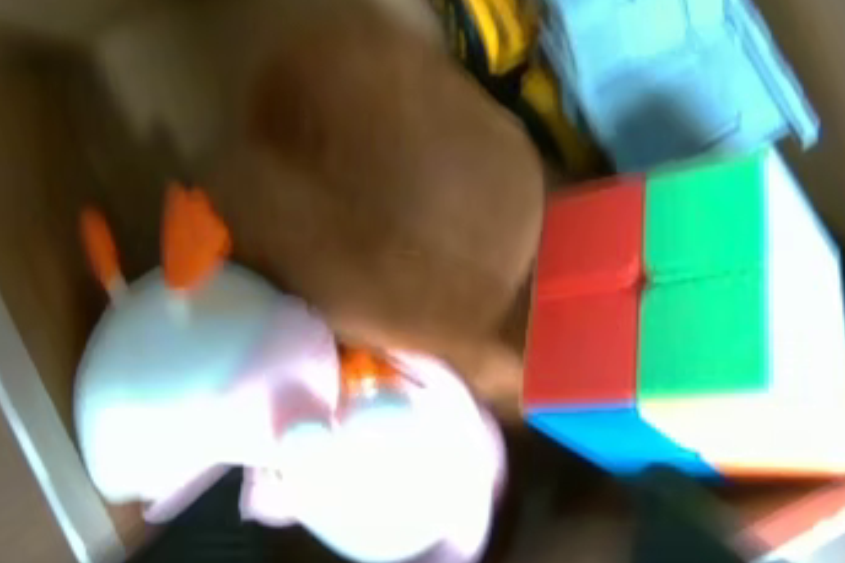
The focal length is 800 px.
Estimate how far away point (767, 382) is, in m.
0.132
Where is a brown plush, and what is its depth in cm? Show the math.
Position in the image: (374, 180)
Edges: (239, 112), (534, 253)
Span in the image = √((534 - 239)² + (253 - 112)²) = 327 px
Actual span ≈ 7.3 cm
Distance from the camera = focal length × actual span / span in the image = 800 × 7.3 / 327 = 17.9 cm
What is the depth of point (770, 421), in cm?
13.9
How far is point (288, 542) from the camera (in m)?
0.238
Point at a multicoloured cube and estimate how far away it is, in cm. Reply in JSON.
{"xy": [691, 347], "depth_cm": 14.3}
